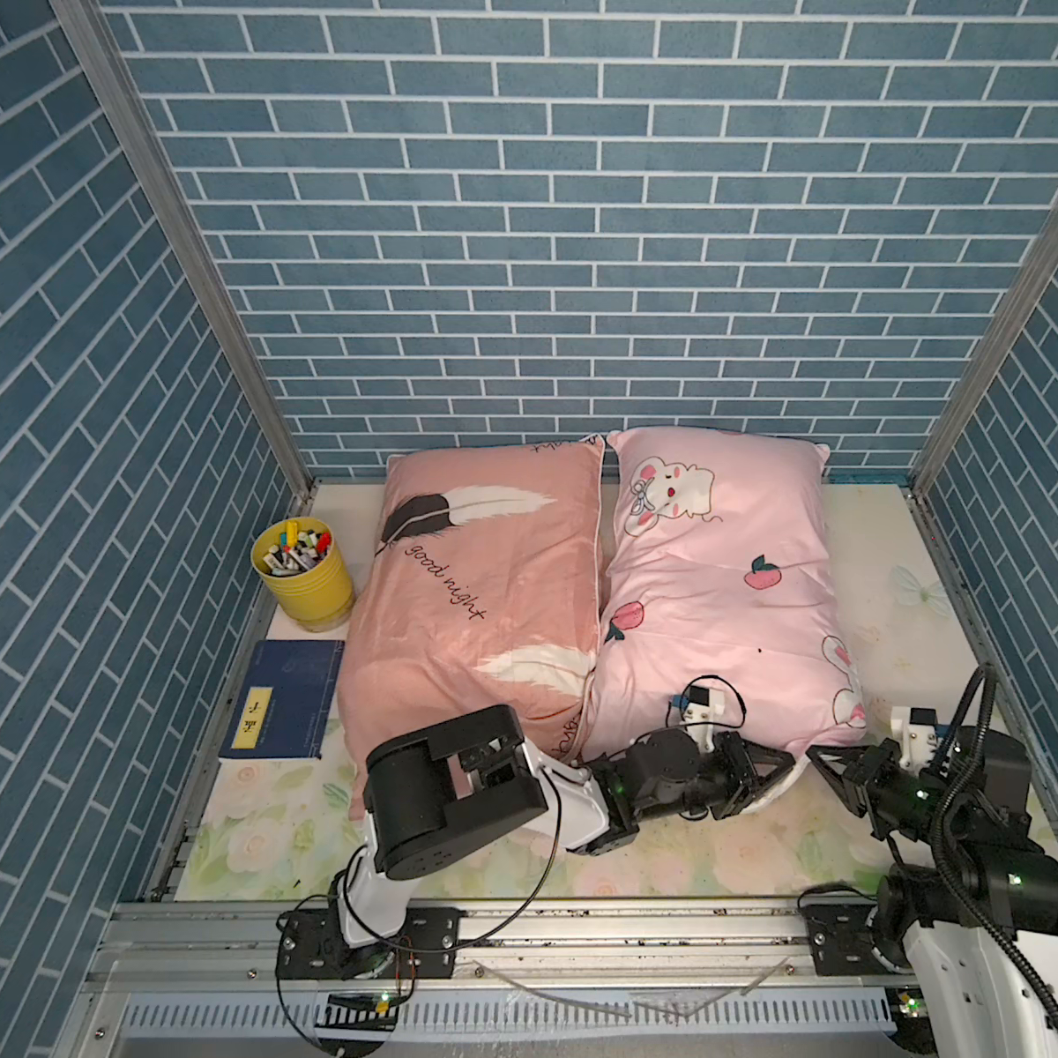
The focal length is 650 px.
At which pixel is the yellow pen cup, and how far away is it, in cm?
(299, 557), 94.5 cm
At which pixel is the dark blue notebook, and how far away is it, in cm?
(280, 711), 93.2 cm
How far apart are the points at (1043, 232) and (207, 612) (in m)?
1.315
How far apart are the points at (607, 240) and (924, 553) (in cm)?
75.1
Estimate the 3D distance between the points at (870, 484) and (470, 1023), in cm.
107.3
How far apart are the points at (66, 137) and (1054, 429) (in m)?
1.280
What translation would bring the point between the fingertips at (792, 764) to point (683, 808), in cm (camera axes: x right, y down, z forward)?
-13.8, 3.0, -5.3
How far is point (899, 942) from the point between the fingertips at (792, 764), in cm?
19.7
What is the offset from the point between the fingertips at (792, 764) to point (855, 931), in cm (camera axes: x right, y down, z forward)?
6.6, 18.5, -2.3
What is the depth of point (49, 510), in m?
0.680
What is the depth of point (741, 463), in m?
1.157
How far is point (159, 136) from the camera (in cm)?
81.1
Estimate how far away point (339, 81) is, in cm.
76.9
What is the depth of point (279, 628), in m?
1.027
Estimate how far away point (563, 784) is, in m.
0.581
